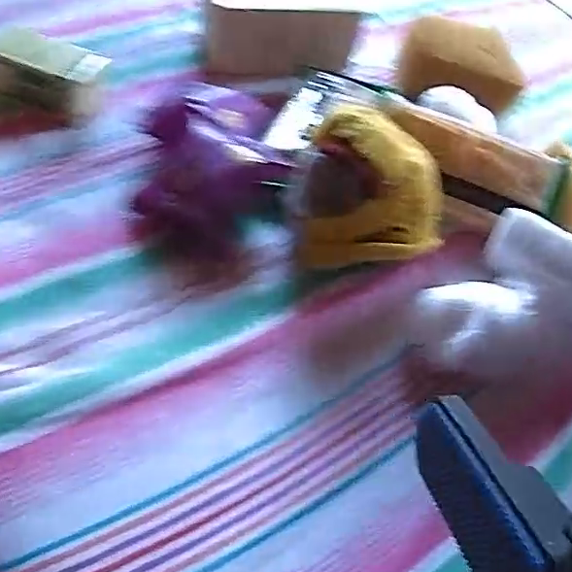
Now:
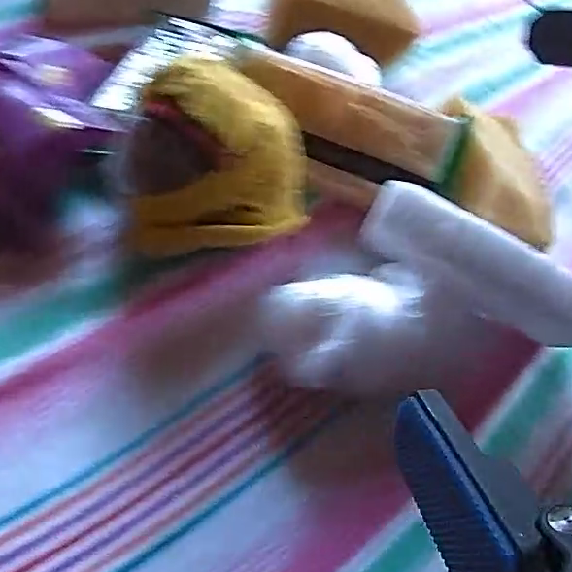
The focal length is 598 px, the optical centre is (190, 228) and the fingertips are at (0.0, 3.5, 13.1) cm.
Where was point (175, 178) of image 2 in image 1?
[342, 204]
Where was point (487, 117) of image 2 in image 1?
out of view
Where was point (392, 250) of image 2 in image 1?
[511, 264]
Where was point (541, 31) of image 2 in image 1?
out of view
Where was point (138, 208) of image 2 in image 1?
[311, 228]
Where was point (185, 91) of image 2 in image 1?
[355, 135]
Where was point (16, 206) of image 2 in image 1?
[208, 224]
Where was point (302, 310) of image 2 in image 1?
[442, 309]
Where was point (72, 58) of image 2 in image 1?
[243, 104]
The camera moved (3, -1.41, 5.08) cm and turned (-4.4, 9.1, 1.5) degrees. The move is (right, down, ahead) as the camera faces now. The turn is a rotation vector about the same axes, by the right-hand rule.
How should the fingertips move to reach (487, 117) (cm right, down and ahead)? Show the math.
Same point in image 1: out of view, so can't triangulate
Depth ≈ 26.0 cm
Right of the camera ≈ 14.4 cm
Down from the camera ≈ -5.4 cm
Offset = (right, down, depth) − fingertips = (14.4, -5.4, 26.0) − (0.0, 3.5, 13.1) = (14.4, -8.9, 12.9) cm
If I closed now, would that point be between the fingertips? no
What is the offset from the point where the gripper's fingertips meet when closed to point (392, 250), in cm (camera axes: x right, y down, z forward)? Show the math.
Same point in image 1: (511, 264)
Lens distortion: significant, but it mostly cancels in the depth
With the camera's turn undone = (511, 264) rotated by (4.4, -9.1, -1.5) degrees = (397, 210)
Disparity in y = 210 − 250 = -40 px
Pixels from centre = 210 − 228 = -18 px
Depth = (focal length × move down − pixels from centre × move ahead) ÷ disparity = (598 × (-1.41) − (-18) × 5.08) ÷ (-40) = (-843.18 − (-91.44)) ÷ (-40) = -751.74 ÷ (-40) = 18.8 cm
Right of the camera ≈ 6.6 cm
Down from the camera ≈ 0.7 cm
Offset = (right, down, depth) − fingertips = (6.6, 0.7, 18.8) − (0.0, 3.5, 13.1) = (6.6, -2.8, 5.7) cm
If I closed now, would that point be between the fingertips? no
